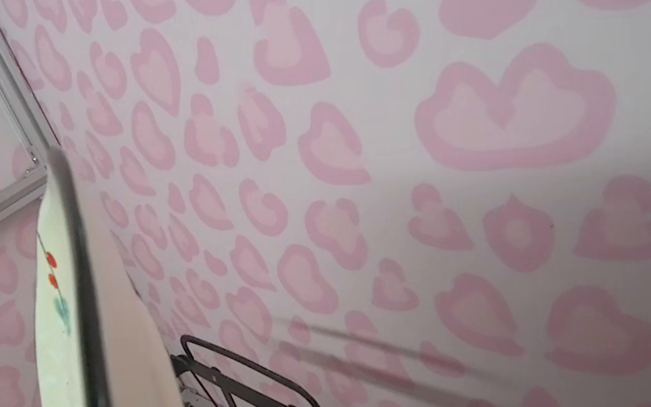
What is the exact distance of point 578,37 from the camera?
0.999 ft

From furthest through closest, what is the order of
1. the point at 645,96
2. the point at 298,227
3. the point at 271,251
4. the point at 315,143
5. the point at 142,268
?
the point at 142,268 → the point at 271,251 → the point at 298,227 → the point at 315,143 → the point at 645,96

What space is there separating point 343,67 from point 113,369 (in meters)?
0.334

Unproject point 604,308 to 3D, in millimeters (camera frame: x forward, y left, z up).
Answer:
(354, -154, -61)

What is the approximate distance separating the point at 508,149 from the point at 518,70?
0.042 metres

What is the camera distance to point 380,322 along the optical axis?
475 millimetres

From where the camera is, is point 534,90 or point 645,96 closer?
point 645,96

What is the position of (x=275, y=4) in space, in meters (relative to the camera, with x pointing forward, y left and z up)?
(0.396, 0.040, 0.127)

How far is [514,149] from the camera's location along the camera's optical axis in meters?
0.345

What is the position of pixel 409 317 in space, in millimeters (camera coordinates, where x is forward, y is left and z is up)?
(452, -63, -88)

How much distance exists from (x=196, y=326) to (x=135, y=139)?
0.872 ft

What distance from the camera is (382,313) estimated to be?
1.535 ft

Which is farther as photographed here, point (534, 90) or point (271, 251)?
point (271, 251)

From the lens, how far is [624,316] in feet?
1.142

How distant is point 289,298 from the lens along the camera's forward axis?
0.542m

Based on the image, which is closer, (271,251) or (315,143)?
(315,143)

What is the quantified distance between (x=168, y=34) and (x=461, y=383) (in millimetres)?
368

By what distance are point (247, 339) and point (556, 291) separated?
0.365 meters

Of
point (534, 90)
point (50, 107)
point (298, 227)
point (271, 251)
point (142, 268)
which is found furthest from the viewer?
point (142, 268)

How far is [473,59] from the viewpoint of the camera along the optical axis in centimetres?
33.6

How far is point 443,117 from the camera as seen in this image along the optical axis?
361 mm

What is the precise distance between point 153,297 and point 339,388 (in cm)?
34.2

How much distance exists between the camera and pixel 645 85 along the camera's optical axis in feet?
0.977
